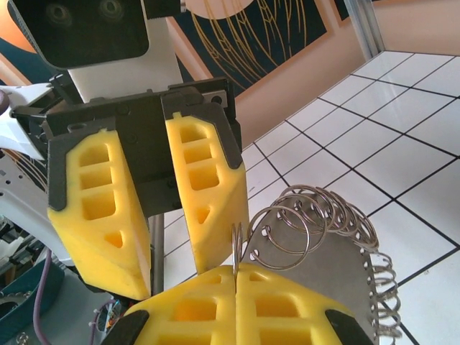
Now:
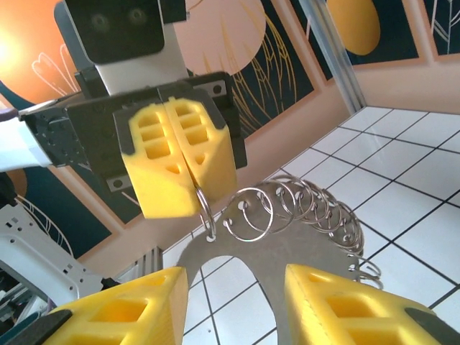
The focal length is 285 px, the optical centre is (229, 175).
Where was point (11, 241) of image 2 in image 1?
[0, 194]
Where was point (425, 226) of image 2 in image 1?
[433, 183]
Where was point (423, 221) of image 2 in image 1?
[431, 178]
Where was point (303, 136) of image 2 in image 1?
[312, 85]
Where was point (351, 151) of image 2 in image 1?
[362, 101]
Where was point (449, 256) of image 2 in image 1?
[454, 216]
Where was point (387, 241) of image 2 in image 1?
[389, 199]
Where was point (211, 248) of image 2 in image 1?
moved
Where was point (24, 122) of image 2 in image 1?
moved
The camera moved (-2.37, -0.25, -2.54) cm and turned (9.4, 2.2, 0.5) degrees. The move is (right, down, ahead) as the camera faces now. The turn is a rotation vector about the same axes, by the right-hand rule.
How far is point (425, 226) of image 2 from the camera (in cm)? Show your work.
Match in image 1: (433, 183)
Lens distortion: small
Corrected for the turn = (433, 183) rotated by (-9.4, -2.2, -0.5) degrees = (421, 228)
Shift in x = 421 − 425 = -4 px, too small to triangulate
Depth by eye ≈ 40.1 cm
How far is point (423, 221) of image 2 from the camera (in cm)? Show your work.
Match in image 1: (431, 178)
Lens distortion: small
Corrected for the turn = (431, 178) rotated by (-9.4, -2.2, -0.5) degrees = (418, 223)
Shift in x = 418 − 423 = -5 px, too small to triangulate
Depth by eye ≈ 40.8 cm
